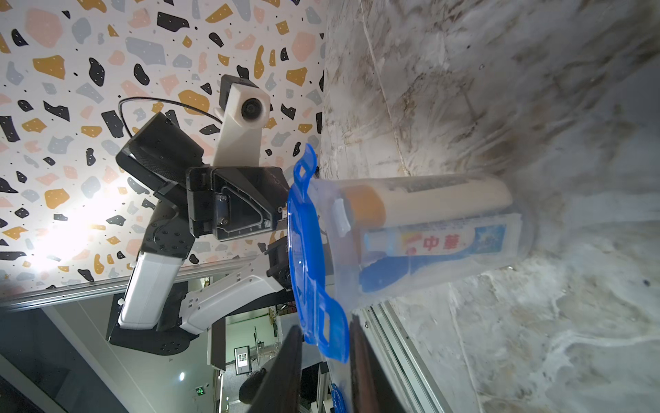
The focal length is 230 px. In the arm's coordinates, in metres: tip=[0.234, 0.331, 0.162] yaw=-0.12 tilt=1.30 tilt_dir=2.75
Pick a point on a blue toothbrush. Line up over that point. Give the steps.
Blue toothbrush: at (385, 275)
Going straight down, the gripper lands at: (329, 336)
Error right in the image: about -0.027 m, after correcting for the viewing angle (in raw pixels, the point is right of the landing spot)
Error up in the image: about 0.006 m
Image right, in the arm's axes = (cos(yaw), sin(yaw)) = (cos(-0.12), sin(-0.12)) = (0.993, -0.120)
Image up, in the arm's axes = (-sin(yaw), cos(yaw)) = (0.120, 0.993)
Move = error right * image right + error up * image up = -0.027 * (0.993, -0.120) + 0.006 * (0.120, 0.993) = (-0.026, 0.009) m
Goal = tip + move = (0.234, 0.331) + (-0.026, 0.009) = (0.208, 0.340) m
Distance to move = sqrt((-0.026)^2 + 0.009^2) = 0.028 m
Lined up before the move (within 0.02 m)? 0.028 >= 0.02, so no
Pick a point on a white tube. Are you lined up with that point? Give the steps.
White tube: at (446, 243)
Going straight down, the gripper lands at: (329, 336)
Error right in the image: about -0.031 m, after correcting for the viewing angle (in raw pixels, the point is right of the landing spot)
Error up in the image: about 0.018 m
Image right, in the arm's axes = (cos(yaw), sin(yaw)) = (cos(-0.12), sin(-0.12)) = (0.993, -0.120)
Image up, in the arm's axes = (-sin(yaw), cos(yaw)) = (0.120, 0.993)
Move = error right * image right + error up * image up = -0.031 * (0.993, -0.120) + 0.018 * (0.120, 0.993) = (-0.029, 0.022) m
Goal = tip + move = (0.234, 0.331) + (-0.029, 0.022) = (0.205, 0.353) m
Distance to move = sqrt((-0.029)^2 + 0.022^2) = 0.036 m
Lined up (within 0.02 m)? 0.036 >= 0.02, so no
